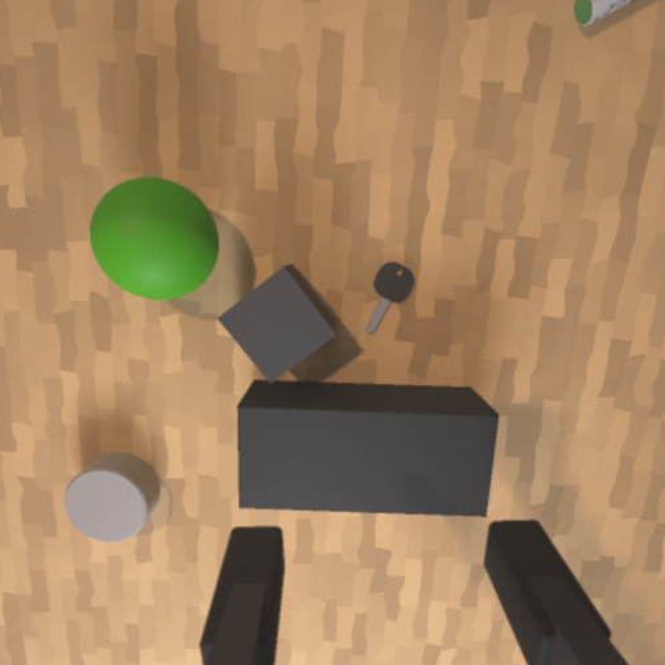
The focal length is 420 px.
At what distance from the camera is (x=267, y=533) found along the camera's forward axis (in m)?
0.07

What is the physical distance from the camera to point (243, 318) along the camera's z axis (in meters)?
0.20

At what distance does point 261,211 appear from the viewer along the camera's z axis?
225 millimetres

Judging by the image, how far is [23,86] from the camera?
0.21 metres

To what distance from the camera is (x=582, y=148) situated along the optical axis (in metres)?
0.22

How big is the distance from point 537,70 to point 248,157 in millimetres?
152

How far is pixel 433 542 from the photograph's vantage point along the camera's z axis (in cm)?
26.2

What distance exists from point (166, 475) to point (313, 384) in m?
0.11

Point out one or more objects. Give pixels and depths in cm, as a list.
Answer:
- cylinder (112, 498): 23.4 cm
- cube (280, 322): 19.5 cm
- key (389, 289): 22.9 cm
- ball (155, 238): 17.4 cm
- box (366, 447): 20.3 cm

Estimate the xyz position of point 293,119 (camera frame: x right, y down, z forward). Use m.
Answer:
(-0.020, -0.109, 0.216)

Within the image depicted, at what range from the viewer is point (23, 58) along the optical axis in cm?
21.2

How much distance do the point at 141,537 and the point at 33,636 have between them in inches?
4.43

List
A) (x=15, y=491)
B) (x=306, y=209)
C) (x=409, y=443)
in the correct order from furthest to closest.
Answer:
(x=15, y=491), (x=306, y=209), (x=409, y=443)

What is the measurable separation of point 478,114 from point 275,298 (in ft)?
0.46

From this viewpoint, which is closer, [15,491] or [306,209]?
[306,209]

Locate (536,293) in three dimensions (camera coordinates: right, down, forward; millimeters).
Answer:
(113, -21, 232)

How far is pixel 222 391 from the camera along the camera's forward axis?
24.4 centimetres

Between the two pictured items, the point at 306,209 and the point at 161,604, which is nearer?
the point at 306,209
